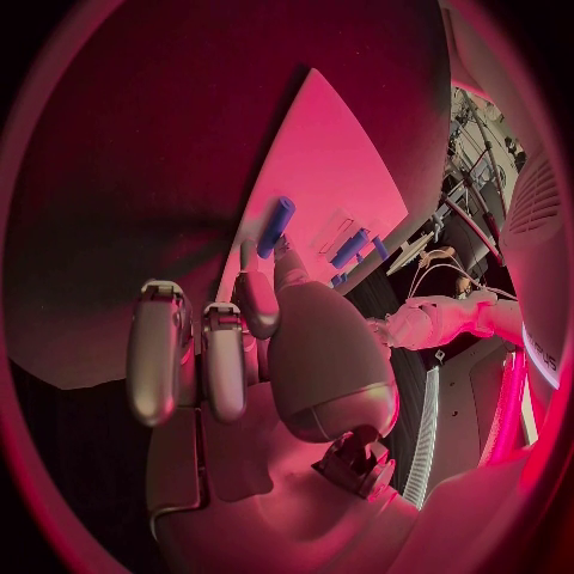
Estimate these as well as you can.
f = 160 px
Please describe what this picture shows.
A fisheye view shows a robot's hand in front of a pale surface holding several blue objects, with another robotic arm and some cluttered equipment to the right.
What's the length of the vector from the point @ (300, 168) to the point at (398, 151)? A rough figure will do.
5 inches.
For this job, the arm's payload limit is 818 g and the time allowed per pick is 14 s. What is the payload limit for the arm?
818 g
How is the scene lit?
Strong pink-red light with dark edges
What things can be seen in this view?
Robot hand and arm parts, blue cylindrical objects, a pale panel, cables and stands
